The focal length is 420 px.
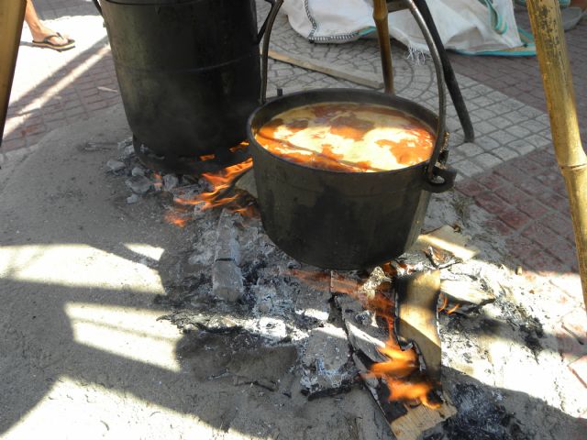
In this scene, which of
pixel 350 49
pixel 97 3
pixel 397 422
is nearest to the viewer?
pixel 397 422

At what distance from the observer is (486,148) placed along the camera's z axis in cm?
435

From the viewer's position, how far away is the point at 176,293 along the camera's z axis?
2883mm

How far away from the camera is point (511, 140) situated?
14.6 ft

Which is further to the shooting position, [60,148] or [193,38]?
[60,148]

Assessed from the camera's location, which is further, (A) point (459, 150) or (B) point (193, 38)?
(A) point (459, 150)

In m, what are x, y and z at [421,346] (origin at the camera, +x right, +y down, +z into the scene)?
(0.73, 0.72, 2.41)

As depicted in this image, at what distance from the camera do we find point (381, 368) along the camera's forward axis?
2377 millimetres

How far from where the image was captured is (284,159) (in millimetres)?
2176

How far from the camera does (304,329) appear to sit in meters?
2.59

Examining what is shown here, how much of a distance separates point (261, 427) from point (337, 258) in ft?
3.24

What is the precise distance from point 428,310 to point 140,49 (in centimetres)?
263

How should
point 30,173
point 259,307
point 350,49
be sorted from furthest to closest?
point 350,49 → point 30,173 → point 259,307

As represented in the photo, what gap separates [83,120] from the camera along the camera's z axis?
15.8 ft

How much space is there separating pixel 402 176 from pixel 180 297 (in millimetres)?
1678

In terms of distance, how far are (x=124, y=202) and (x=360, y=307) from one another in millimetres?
2241

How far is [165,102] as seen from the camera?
3.23m

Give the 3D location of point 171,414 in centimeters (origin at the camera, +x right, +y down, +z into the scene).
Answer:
(-66, 104, 227)

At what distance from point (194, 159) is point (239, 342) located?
5.64ft

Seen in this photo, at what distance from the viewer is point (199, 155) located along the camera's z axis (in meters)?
3.55

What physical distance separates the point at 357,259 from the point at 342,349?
529 millimetres

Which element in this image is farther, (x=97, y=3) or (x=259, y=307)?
(x=97, y=3)

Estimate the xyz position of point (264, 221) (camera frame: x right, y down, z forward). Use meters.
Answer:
(-0.19, 0.01, 2.77)
